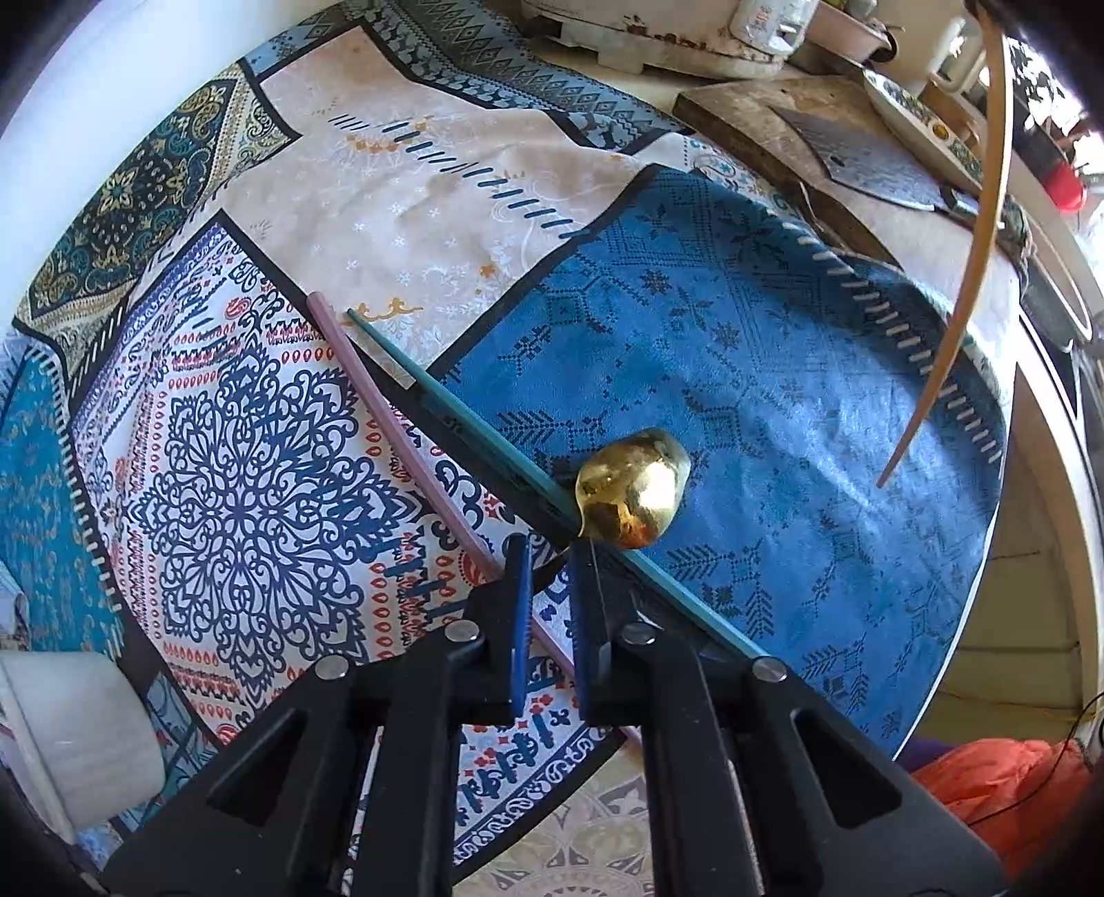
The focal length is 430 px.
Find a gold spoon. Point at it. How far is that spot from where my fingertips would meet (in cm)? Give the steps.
Where the fingertips would meet: pixel (552, 554), depth ≈ 13.1 cm
Gold spoon: pixel (630, 487), depth ≈ 12.6 cm
Forward = object depth − fingertip depth = 12.6 − 13.1 = -0.5 cm
Right of the fingertips ≈ 2.3 cm
Down from the fingertips ≈ -2.2 cm
Total distance = √(forward² + right² + down²) = √((-0.5)² + 2.3² + (-2.2)²) = 3.2 cm
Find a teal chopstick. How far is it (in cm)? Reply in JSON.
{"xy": [473, 431], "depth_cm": 14.3}
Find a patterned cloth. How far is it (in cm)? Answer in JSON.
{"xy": [220, 515], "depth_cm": 13.0}
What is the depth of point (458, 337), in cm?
15.5
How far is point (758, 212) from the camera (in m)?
0.160
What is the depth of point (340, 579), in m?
0.129
